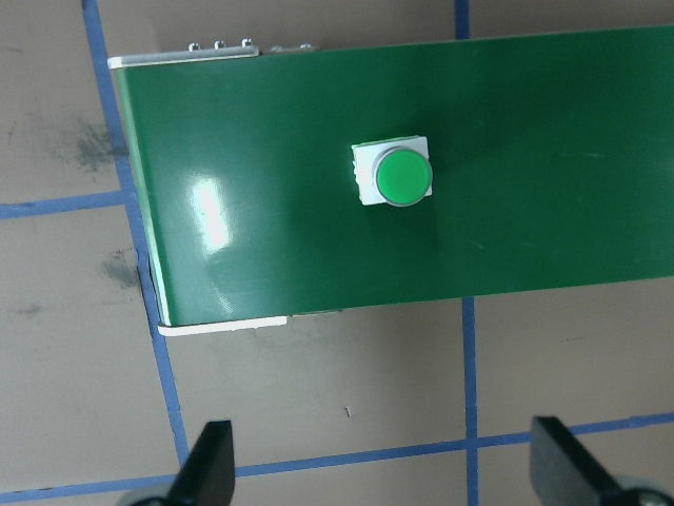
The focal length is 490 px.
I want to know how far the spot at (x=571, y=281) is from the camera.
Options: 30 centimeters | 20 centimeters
30 centimeters
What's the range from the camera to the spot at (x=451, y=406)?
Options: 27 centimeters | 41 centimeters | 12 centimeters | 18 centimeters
41 centimeters
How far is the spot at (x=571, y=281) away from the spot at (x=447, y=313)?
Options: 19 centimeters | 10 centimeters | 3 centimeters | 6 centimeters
10 centimeters
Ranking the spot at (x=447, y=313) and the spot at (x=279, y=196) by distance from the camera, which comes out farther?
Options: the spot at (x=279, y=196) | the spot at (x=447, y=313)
the spot at (x=447, y=313)
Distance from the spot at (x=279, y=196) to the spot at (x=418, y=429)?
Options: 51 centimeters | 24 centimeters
24 centimeters
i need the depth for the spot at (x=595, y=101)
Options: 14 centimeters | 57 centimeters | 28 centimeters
28 centimeters
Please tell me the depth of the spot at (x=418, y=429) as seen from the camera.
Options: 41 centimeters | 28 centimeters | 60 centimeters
41 centimeters
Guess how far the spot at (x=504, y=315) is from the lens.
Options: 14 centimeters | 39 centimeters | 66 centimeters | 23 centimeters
39 centimeters
